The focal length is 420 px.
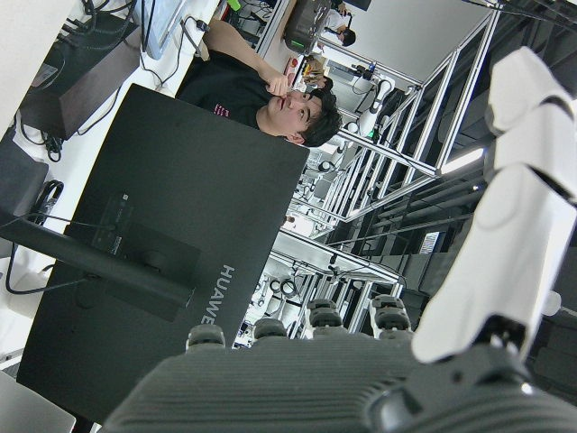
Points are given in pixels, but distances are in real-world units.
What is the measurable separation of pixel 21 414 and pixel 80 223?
1.311 feet

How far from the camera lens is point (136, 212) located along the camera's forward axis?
0.655 m

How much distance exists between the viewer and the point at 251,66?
1441mm

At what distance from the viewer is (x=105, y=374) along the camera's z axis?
2.153 feet

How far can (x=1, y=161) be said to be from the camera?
0.558m

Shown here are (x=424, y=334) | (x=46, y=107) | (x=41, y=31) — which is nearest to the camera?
(x=424, y=334)

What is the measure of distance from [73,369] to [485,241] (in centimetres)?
74.1

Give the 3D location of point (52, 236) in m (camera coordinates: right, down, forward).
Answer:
(-0.319, 0.023, 0.562)

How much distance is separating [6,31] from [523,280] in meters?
0.515

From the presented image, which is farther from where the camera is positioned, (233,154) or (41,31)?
(233,154)

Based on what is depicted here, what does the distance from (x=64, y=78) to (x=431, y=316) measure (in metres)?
0.627

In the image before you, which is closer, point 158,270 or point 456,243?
point 456,243

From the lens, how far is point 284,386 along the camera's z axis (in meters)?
0.083

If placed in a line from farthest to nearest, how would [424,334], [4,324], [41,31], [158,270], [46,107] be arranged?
[4,324] → [158,270] → [46,107] → [41,31] → [424,334]

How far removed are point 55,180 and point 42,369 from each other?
317 mm

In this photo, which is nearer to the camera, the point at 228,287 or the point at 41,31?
the point at 41,31

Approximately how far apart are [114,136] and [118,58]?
125 mm

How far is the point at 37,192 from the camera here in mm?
688

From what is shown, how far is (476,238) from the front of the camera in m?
0.081

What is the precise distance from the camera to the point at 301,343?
0.094m

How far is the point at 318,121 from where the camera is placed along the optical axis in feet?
4.922

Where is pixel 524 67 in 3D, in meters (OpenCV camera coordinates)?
(0.056, -0.036, 0.099)

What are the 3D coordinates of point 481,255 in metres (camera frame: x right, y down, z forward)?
(0.036, 0.007, 0.078)
